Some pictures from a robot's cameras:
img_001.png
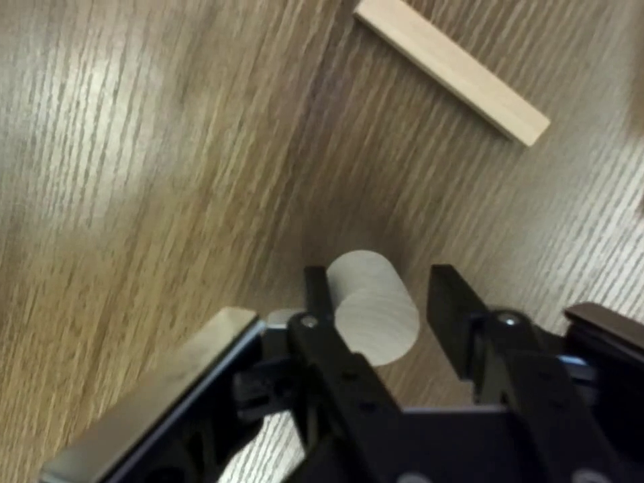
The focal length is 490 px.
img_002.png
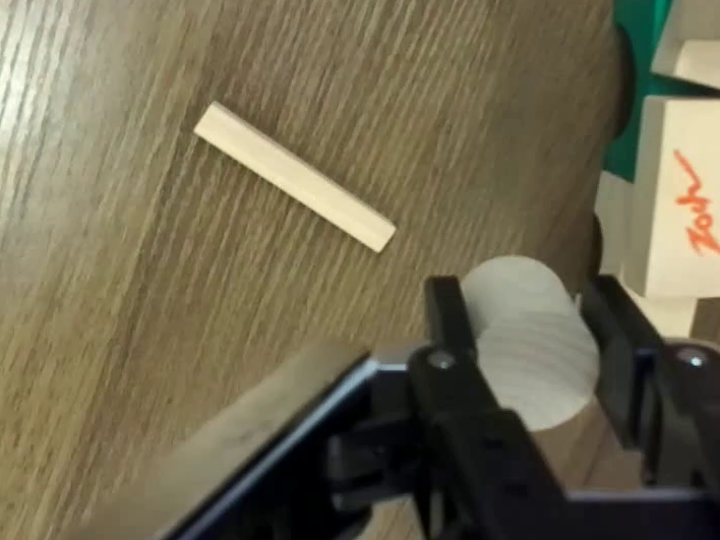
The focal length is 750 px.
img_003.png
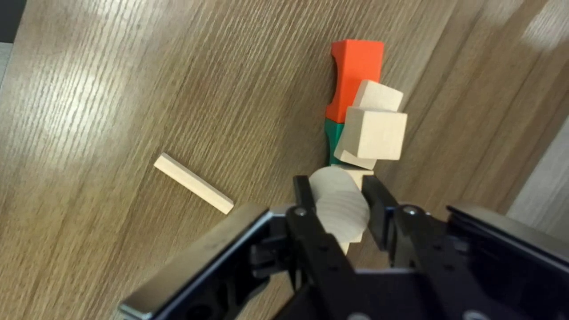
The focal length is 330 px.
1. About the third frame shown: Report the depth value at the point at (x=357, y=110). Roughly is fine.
about 22 centimeters
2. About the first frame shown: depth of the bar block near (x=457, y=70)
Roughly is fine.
about 15 centimeters
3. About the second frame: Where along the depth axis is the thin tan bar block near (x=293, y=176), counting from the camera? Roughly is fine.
about 23 centimeters
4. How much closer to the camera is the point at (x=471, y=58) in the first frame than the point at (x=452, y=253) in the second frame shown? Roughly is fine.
11 centimeters
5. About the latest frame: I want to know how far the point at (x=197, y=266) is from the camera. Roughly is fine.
about 9 centimeters
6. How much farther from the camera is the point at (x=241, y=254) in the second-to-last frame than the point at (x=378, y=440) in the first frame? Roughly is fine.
18 centimeters
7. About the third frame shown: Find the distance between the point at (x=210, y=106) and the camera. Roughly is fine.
about 26 centimeters
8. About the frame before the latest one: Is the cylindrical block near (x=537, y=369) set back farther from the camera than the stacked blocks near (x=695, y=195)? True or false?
false
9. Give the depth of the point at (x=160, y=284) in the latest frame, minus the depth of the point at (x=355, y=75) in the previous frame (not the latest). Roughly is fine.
-16 centimeters
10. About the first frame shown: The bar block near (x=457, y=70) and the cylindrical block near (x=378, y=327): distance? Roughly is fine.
about 8 centimeters
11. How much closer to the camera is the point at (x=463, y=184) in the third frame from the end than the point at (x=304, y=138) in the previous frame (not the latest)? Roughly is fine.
7 centimeters
